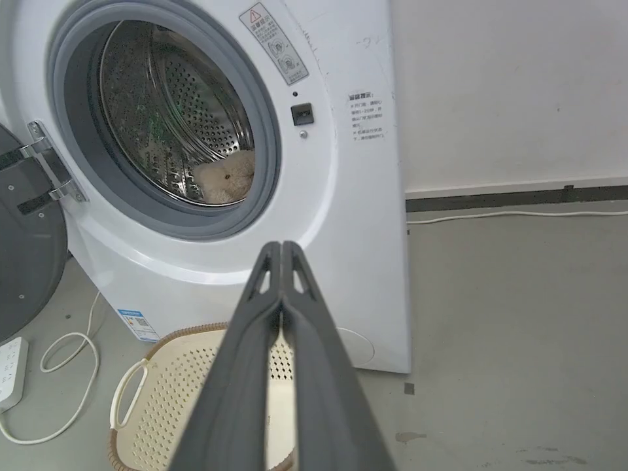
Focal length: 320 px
<question>which one is more distant the spot at (40,183) or the plush at (224,181)</question>
<answer>The plush at (224,181)</answer>
<question>distance from camera to the spot at (598,346), in mm?</question>
<answer>Approx. 580 mm</answer>
<question>How far does the camera sit from the spot at (623,50), in mm?</question>
<answer>Approx. 678 mm</answer>
<question>please estimate depth for the spot at (613,393)
Answer in mm.</question>
<answer>Approx. 515 mm</answer>
<question>I'd like to know the distance between the plush at (224,181) and the spot at (598,346). Answer in mm.</question>
<answer>Approx. 718 mm</answer>
<question>How far is the spot at (215,204) from me, looking through this camera, in mm?</question>
<answer>Approx. 560 mm</answer>
<question>Given the spot at (61,41) and the spot at (491,78), return the one farther from the camera.</question>
<answer>The spot at (491,78)</answer>
<question>how far is it the spot at (215,204) to the spot at (491,78)
Answer in mm.</question>
<answer>Approx. 677 mm</answer>
